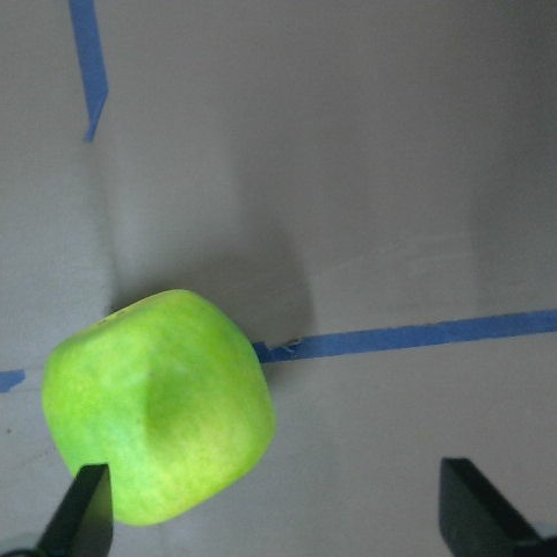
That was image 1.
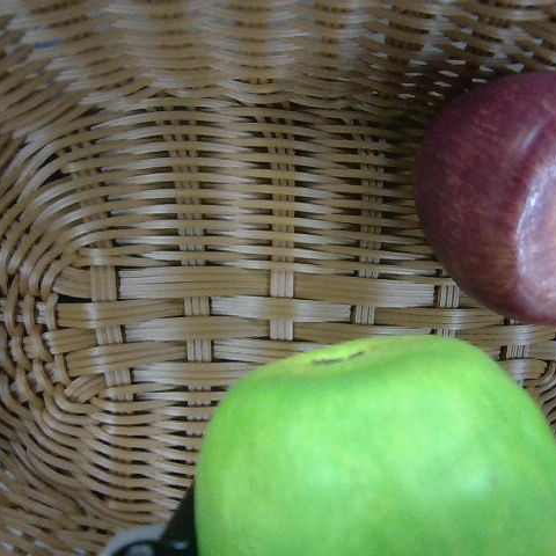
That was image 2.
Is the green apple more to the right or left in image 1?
left
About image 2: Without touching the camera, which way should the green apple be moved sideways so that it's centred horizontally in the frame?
left
